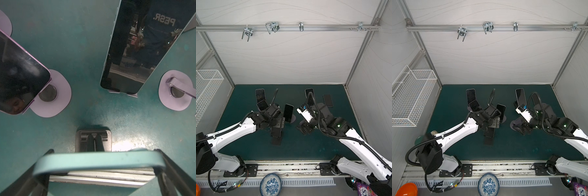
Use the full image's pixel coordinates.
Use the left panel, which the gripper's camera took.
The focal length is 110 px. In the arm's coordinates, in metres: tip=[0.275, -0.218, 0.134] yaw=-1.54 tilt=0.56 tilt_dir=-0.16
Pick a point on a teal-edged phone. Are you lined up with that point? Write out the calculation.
Teal-edged phone: at (98, 160)
Going straight down, the gripper lands at: (94, 126)
Offset right in the picture ≈ -0.007 m, after correcting for the viewing angle (in raw pixels, the point is right of the landing spot)
Offset up in the picture ≈ 0.017 m, after correcting for the viewing angle (in raw pixels, the point is below the landing spot)
Picture right, in the arm's axes = (cos(yaw), sin(yaw)) = (cos(-1.54), sin(-1.54)) = (0.031, -1.000)
Picture up, in the arm's axes = (-sin(yaw), cos(yaw)) = (1.000, 0.031)
Move = offset right · picture right + offset up · picture up = -0.007 · (0.031, -1.000) + 0.017 · (1.000, 0.031) = (0.017, 0.008) m
New position = tip + move = (0.275, -0.218) + (0.017, 0.008) = (0.292, -0.210) m
Distance to move = √(0.017² + 0.008²) = 0.019 m
Lined up (within 0.02 m)? 0.019 < 0.02, so yes
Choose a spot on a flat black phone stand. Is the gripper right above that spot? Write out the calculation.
Flat black phone stand: at (110, 142)
Going straight down, the gripper lands at: (94, 126)
Offset right in the picture ≈ 0.030 m
Offset up in the picture ≈ -0.028 m
Picture right, in the arm's axes = (cos(yaw), sin(yaw)) = (cos(-1.54), sin(-1.54)) = (0.031, -1.000)
Picture up, in the arm's axes = (-sin(yaw), cos(yaw)) = (1.000, 0.031)
Move = offset right · picture right + offset up · picture up = 0.030 · (0.031, -1.000) + (-0.028) · (1.000, 0.031) = (-0.027, -0.031) m
New position = tip + move = (0.275, -0.218) + (-0.027, -0.031) = (0.248, -0.249) m
Distance to move = √((-0.027)² + (-0.031)²) = 0.041 m
Lined up (within 0.02 m)? 0.041 ≥ 0.02, so no
